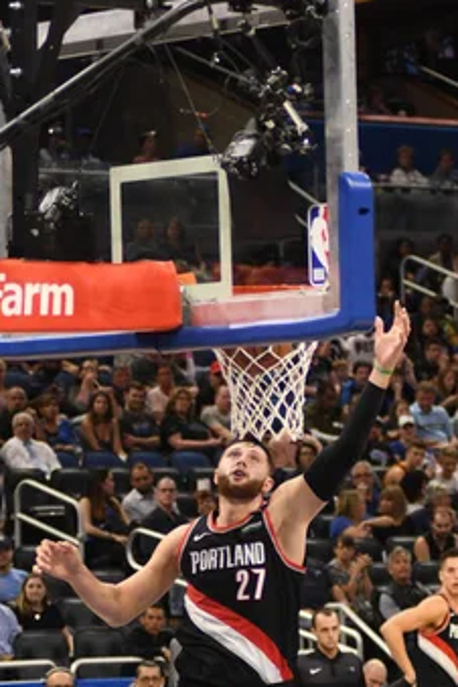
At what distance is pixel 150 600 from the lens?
312 inches

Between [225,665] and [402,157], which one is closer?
[225,665]

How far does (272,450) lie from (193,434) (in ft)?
30.2

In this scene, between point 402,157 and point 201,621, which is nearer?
point 201,621

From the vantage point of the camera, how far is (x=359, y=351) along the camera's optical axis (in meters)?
21.8

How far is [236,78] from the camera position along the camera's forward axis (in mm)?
10116

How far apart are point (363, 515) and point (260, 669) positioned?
1026cm

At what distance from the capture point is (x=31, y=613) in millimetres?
15121

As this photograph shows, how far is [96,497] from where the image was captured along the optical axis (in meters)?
16.8

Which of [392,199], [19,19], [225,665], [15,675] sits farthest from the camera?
[392,199]

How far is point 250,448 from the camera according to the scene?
308 inches

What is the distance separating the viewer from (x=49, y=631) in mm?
15007

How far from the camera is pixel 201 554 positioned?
781 cm

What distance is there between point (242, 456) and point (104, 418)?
10.3 m

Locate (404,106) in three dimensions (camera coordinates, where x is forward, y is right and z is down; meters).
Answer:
(28.32, 2.13, -2.89)

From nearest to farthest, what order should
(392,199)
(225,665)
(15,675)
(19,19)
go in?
1. (225,665)
2. (19,19)
3. (15,675)
4. (392,199)

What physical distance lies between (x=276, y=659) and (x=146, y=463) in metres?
10.2

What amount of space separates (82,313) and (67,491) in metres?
8.23

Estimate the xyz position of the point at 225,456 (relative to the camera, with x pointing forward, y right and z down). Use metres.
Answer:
(7.86, -0.01, 0.38)

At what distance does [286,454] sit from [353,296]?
3.79ft

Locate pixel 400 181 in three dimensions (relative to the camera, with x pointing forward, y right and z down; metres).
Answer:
(25.49, 1.88, -1.78)

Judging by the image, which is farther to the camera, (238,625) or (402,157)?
(402,157)

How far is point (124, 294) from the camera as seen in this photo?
9380mm
